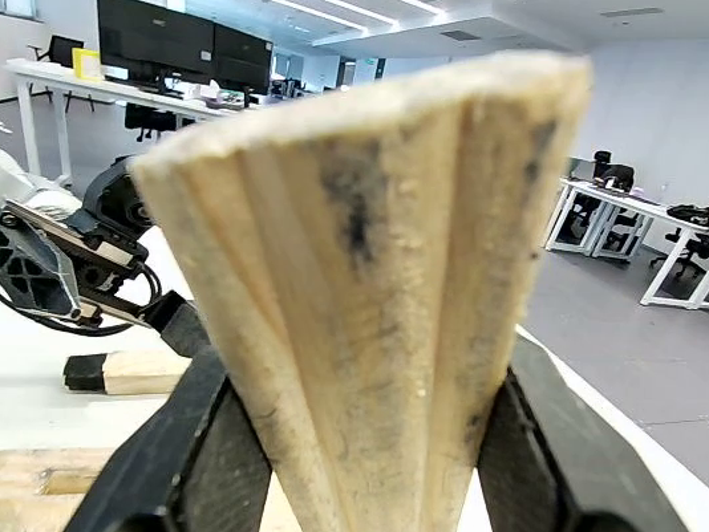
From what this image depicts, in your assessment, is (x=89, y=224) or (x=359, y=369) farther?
(x=89, y=224)

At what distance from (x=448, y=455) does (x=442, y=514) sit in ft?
0.07

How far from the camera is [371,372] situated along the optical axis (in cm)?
6.0

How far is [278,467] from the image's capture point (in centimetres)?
7.3

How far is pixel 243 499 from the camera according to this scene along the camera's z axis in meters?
0.06

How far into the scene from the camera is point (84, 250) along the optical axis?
0.25 meters

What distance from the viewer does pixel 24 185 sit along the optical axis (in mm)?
302

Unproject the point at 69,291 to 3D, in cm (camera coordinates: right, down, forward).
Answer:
(-14.8, 1.4, 21.7)

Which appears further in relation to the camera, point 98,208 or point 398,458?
point 98,208

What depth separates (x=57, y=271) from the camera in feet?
0.72

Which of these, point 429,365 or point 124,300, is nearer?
point 429,365

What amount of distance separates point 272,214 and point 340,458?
45 mm

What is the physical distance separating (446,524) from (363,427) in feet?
0.13

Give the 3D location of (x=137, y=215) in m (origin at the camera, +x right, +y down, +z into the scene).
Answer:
(-0.142, -0.032, 0.278)

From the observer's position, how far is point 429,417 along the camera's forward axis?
0.07 metres

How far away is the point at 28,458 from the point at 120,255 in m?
0.14

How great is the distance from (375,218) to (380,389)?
0.088 ft

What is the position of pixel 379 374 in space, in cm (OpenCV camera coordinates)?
(0.4, 1.7, 6.0)

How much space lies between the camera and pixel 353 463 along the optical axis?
0.07 m

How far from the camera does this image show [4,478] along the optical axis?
237 mm
